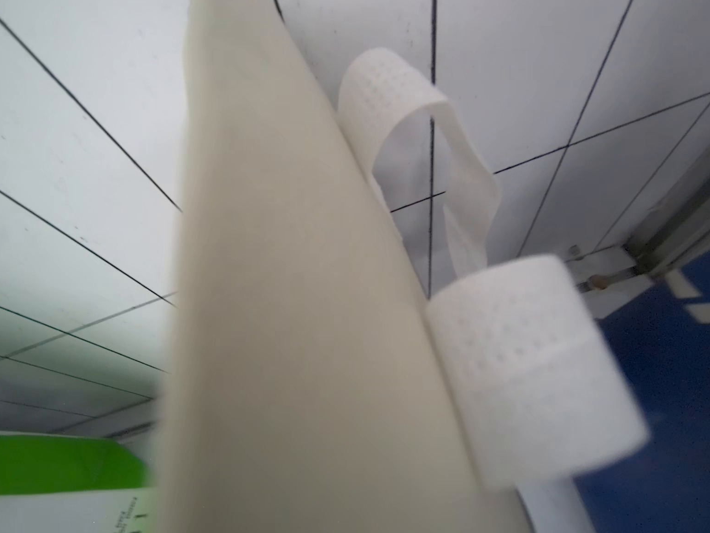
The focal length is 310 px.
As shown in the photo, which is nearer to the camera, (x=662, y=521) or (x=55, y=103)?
(x=55, y=103)

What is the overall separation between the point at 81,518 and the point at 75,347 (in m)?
0.106

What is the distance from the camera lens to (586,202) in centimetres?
22.3

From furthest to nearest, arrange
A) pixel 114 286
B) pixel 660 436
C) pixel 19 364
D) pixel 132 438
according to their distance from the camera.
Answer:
pixel 132 438
pixel 19 364
pixel 114 286
pixel 660 436

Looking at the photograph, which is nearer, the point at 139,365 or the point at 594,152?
the point at 594,152

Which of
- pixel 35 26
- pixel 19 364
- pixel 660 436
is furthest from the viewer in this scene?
pixel 19 364

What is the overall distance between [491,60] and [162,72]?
126mm

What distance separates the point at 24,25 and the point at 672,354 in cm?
23.6

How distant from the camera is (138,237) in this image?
5.95 inches

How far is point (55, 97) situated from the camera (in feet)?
0.317

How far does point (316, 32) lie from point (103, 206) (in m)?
0.118

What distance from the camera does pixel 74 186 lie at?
12.1 centimetres

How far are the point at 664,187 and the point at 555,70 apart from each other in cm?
15.8

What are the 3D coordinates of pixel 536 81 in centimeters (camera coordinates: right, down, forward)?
(7.8, -7.5, 14.4)

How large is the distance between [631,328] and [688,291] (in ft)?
0.091

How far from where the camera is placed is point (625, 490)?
0.519 feet

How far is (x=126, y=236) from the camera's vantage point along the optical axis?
14.9 centimetres

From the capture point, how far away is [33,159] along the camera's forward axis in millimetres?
109

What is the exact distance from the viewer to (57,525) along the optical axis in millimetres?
168

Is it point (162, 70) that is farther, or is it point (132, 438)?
point (132, 438)

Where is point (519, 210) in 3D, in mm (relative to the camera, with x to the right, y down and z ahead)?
(104, -34, 212)

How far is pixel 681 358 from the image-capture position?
0.394 ft

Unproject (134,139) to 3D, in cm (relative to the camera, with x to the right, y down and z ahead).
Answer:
(-8.8, -4.7, 11.4)
